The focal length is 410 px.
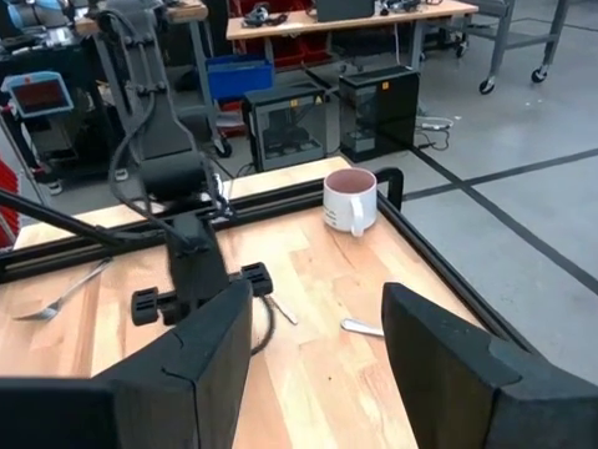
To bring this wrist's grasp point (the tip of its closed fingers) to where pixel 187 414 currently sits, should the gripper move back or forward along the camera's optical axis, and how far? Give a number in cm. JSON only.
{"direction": "back", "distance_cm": 5.7}

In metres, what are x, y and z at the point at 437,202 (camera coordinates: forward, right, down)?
(2.330, 0.788, -0.124)

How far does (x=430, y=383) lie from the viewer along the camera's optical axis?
80mm

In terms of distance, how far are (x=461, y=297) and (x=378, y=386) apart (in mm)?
201

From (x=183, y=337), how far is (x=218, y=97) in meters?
2.978

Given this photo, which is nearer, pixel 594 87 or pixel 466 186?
pixel 466 186

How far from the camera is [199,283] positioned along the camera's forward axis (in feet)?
1.350

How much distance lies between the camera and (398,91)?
2615 mm

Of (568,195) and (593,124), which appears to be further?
(593,124)

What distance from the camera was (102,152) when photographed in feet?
8.926

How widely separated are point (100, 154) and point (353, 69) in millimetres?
2214

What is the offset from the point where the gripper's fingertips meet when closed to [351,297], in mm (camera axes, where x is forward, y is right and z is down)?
(517, 75, 94)

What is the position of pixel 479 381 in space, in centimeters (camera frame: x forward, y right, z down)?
(6.5, 2.9, 2.5)

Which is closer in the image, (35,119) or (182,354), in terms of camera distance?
(182,354)

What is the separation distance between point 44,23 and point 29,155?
800 millimetres

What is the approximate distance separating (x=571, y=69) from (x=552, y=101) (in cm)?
96.6

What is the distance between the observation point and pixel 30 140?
8.205 feet

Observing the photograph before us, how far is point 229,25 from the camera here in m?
3.023

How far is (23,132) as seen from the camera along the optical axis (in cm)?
246.2

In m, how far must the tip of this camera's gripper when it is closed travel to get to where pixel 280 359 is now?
0.464

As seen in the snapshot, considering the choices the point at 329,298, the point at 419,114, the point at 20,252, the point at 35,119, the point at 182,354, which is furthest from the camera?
the point at 419,114

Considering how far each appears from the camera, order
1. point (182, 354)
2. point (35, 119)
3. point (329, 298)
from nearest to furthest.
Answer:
1. point (182, 354)
2. point (329, 298)
3. point (35, 119)

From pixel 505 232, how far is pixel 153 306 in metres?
2.005

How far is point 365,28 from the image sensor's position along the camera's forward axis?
338.6 cm

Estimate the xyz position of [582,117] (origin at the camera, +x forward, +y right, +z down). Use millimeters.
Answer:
(3117, 2139, -805)

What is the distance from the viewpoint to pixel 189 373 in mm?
58

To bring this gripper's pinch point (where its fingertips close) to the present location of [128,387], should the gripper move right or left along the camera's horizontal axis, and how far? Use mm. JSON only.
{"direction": "left", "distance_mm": 21}
